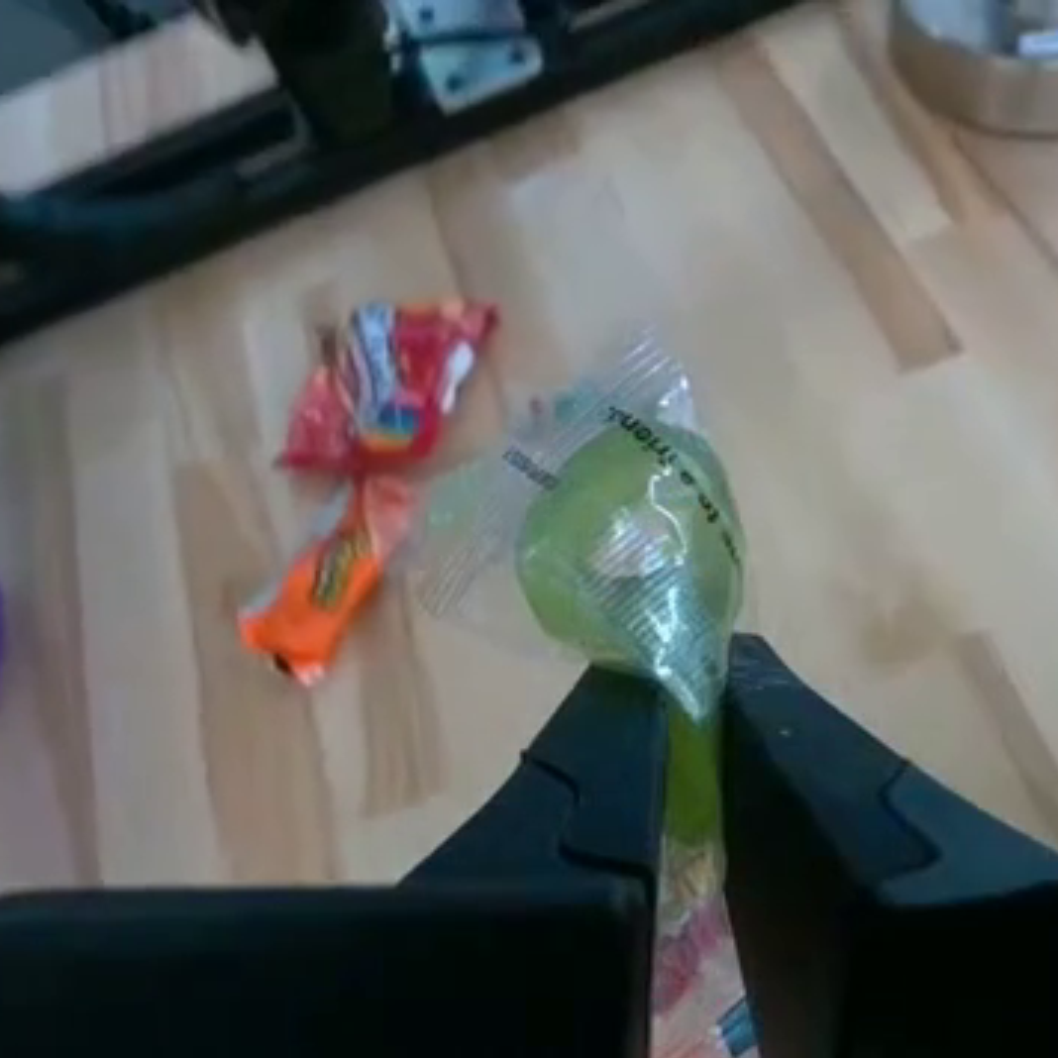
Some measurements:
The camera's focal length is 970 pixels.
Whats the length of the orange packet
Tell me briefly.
0.076 metres, roughly.
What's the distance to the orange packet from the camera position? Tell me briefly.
0.342 metres, roughly.
